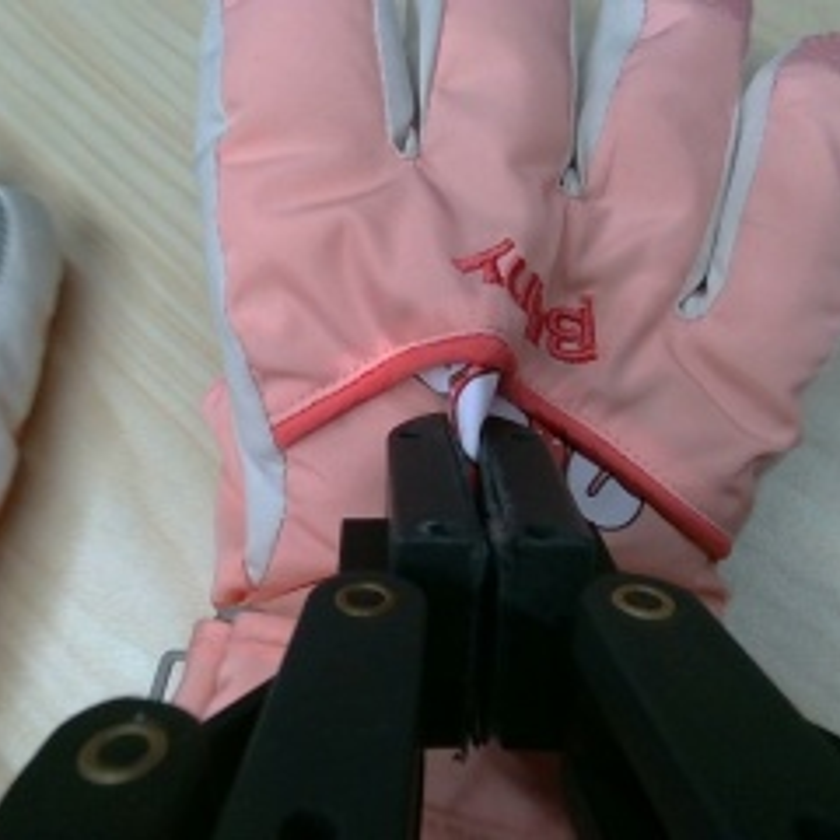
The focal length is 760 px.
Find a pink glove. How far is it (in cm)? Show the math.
Location: (547, 239)
Edge pixels: (224, 348), (818, 369)
Apparent size = √((818 - 224)² + (369 - 348)²) = 594 px
Real size ≈ 8.4 cm
Depth = focal length · real size / apparent size = 760 · 8.4 / 594 = 10.7 cm
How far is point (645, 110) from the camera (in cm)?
11.4
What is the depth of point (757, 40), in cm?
16.3
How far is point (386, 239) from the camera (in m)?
0.106
